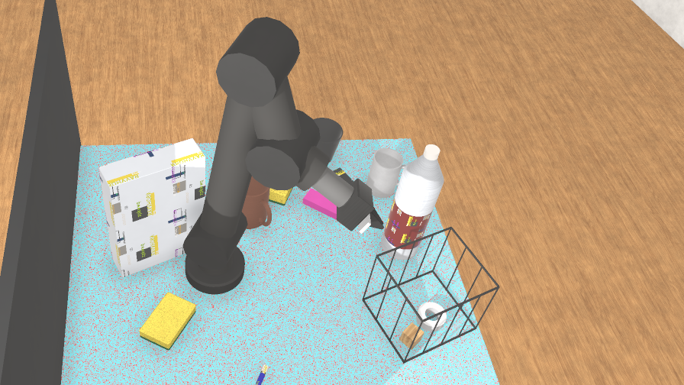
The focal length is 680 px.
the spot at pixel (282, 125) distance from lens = 1.1 m
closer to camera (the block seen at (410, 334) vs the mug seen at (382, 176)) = The block
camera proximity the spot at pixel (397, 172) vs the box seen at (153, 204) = The box seen at (153, 204)
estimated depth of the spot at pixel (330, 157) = 1.7 m
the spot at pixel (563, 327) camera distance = 2.6 m
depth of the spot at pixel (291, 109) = 1.1 m
